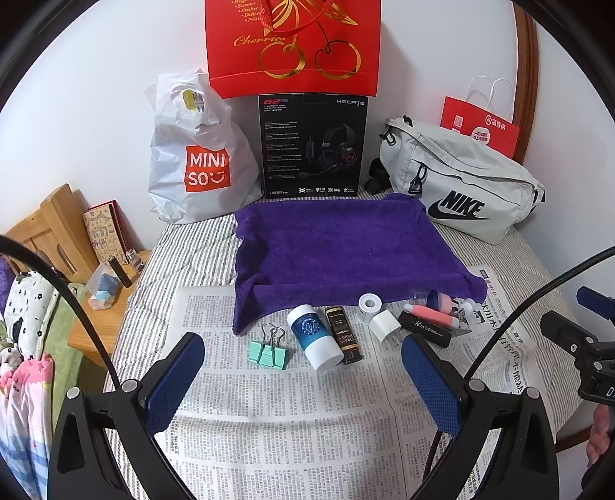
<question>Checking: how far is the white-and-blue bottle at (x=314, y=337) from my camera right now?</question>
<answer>About 0.245 m from the camera.</answer>
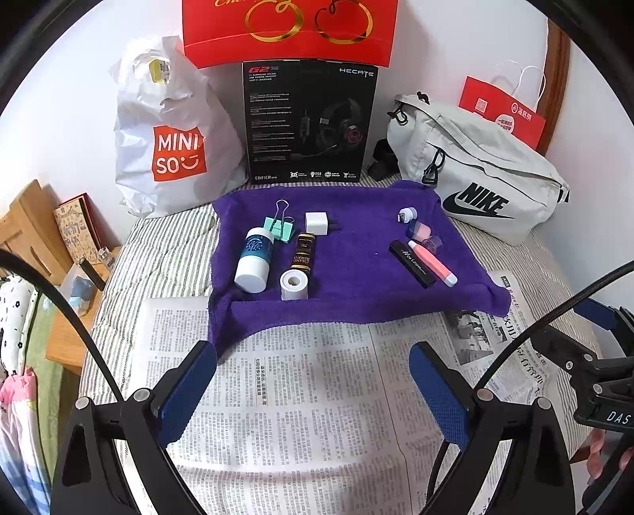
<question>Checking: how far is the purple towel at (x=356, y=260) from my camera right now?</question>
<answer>About 0.311 m from the camera.</answer>
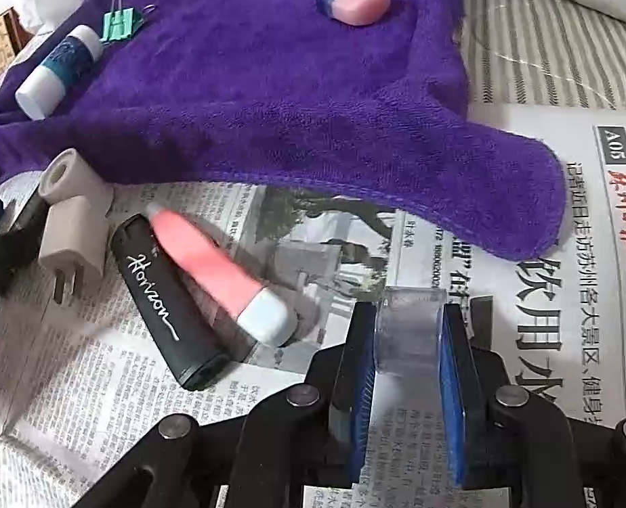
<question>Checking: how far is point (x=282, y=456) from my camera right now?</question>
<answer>About 0.069 m from the camera.</answer>
